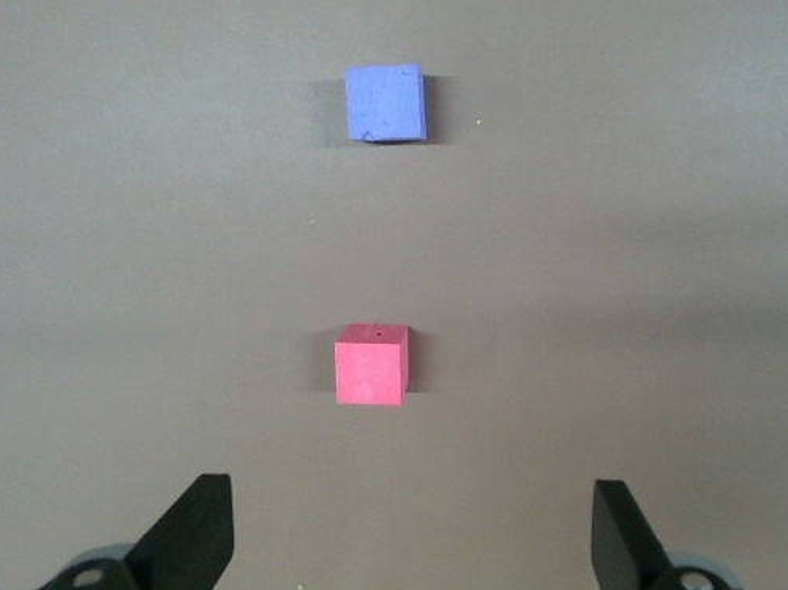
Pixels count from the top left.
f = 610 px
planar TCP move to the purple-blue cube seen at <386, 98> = left by 0.04 m and up by 0.18 m
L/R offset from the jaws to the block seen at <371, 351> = left by 0.06 m
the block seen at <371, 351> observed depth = 0.55 m
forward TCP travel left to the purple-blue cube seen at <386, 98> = 0.36 m
